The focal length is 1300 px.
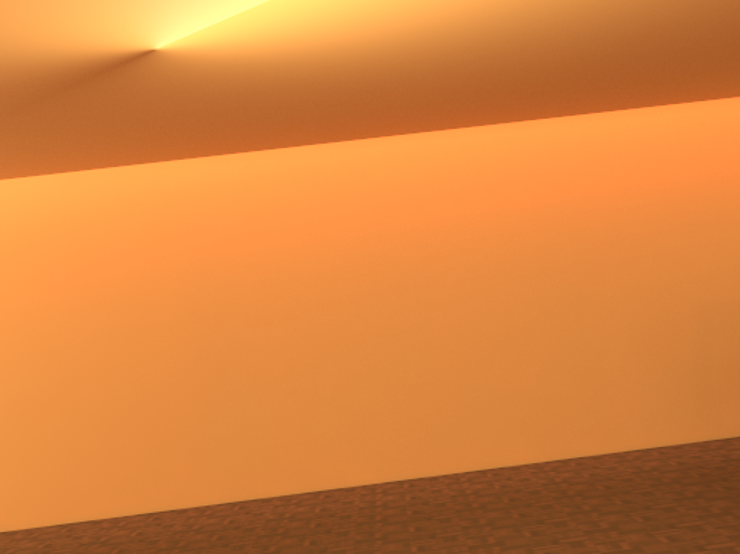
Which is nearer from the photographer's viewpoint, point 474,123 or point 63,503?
point 474,123

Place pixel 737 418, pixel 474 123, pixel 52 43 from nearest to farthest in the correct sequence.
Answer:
pixel 52 43
pixel 474 123
pixel 737 418

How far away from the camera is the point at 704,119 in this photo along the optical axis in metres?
6.72

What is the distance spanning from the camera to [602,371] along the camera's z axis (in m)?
6.69

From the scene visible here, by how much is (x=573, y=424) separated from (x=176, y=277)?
85.7 inches

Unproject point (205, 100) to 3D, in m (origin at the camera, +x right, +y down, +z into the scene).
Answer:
(-0.59, -0.64, 4.75)

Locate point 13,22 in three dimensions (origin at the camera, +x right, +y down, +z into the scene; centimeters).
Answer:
(-89, -64, 333)

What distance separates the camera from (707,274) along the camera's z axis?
6.70 m

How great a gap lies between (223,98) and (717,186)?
3058 mm

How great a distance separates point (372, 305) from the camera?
264 inches

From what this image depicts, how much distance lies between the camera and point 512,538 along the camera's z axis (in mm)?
4724

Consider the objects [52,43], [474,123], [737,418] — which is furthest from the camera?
[737,418]

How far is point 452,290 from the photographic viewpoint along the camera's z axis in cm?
671

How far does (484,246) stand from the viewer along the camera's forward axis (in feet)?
22.0

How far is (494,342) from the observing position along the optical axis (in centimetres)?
670

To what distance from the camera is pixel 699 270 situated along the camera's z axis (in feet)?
22.0

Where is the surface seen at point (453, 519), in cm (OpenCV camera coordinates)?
(34, 99, 530)

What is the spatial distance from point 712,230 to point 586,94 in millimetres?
1465

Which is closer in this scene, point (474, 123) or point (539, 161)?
point (474, 123)

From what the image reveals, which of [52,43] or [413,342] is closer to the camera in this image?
[52,43]

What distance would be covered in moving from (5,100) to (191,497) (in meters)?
2.92

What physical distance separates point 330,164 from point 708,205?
1.99m

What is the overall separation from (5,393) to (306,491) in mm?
1602
